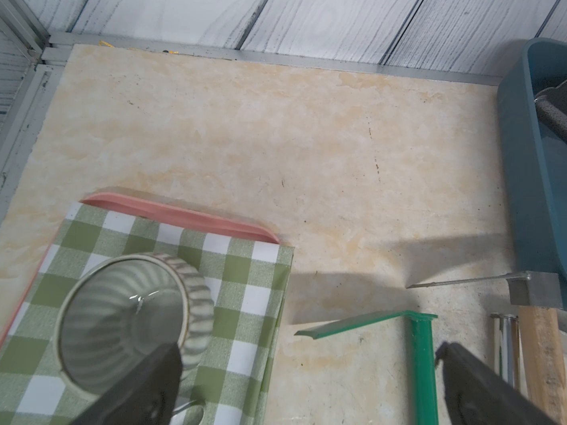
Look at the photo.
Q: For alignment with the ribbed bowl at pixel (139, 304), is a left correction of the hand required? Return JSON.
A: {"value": true}
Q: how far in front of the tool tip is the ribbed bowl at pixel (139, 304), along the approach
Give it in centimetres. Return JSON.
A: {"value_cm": 11.6}
